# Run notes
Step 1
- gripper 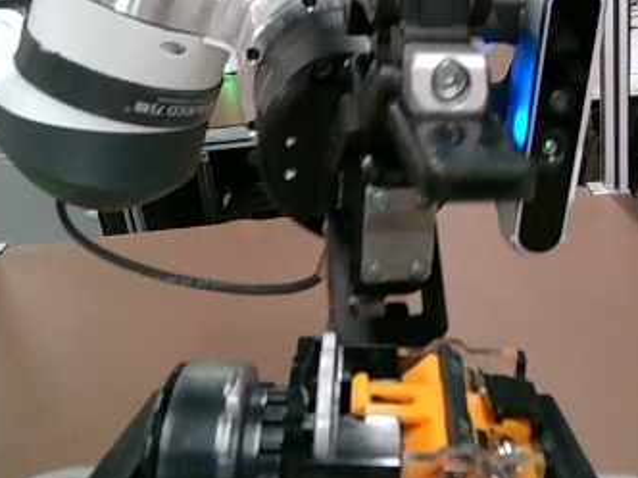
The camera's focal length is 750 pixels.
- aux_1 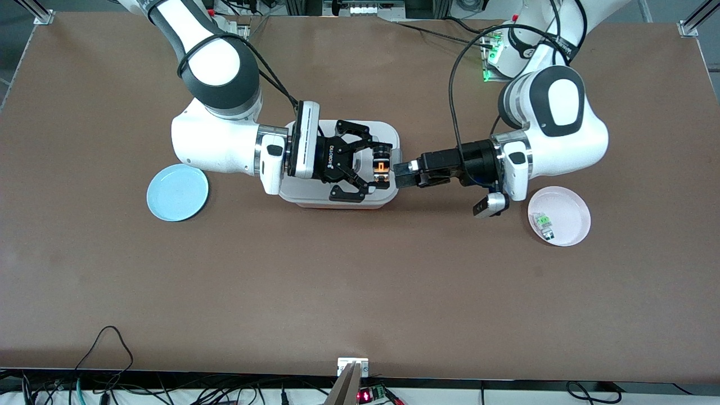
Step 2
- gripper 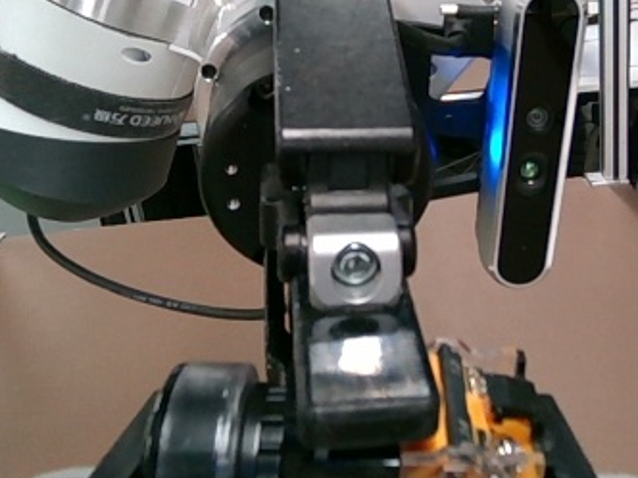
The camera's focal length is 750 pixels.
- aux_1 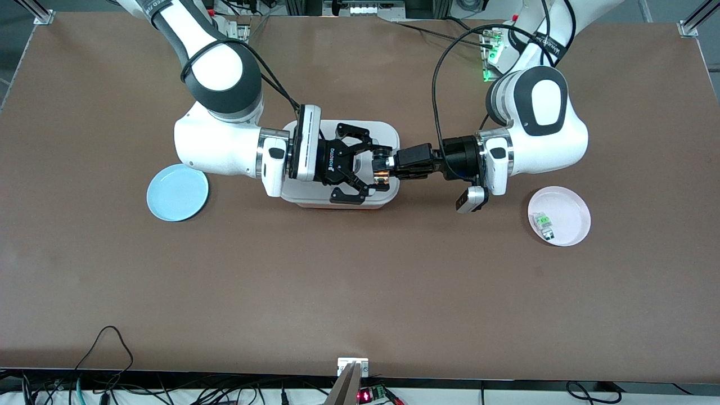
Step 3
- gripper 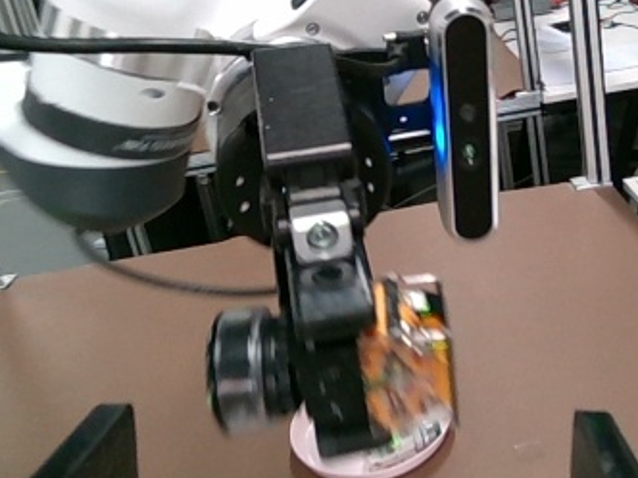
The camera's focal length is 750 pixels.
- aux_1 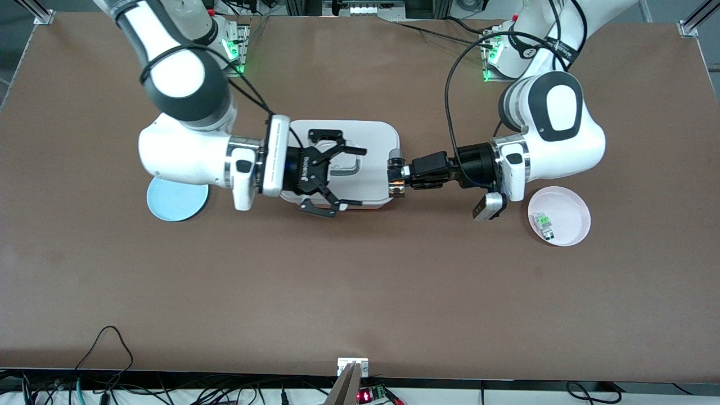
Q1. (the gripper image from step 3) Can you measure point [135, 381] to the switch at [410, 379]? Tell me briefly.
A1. Around 81.8 cm, point to point.

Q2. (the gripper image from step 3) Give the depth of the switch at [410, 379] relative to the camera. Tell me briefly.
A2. Roughly 30.2 cm.

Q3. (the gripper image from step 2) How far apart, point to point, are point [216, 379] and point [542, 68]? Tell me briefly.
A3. Just about 12.5 cm.

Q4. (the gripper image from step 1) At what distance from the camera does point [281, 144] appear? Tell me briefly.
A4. That's 28.9 cm.

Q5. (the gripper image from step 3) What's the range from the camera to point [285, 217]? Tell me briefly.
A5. Its depth is about 29.9 cm.

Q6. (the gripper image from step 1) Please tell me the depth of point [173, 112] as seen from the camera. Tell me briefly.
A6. Close to 33.6 cm.

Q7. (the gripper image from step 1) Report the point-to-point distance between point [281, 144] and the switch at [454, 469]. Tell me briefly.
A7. Best guess: 18.5 cm.

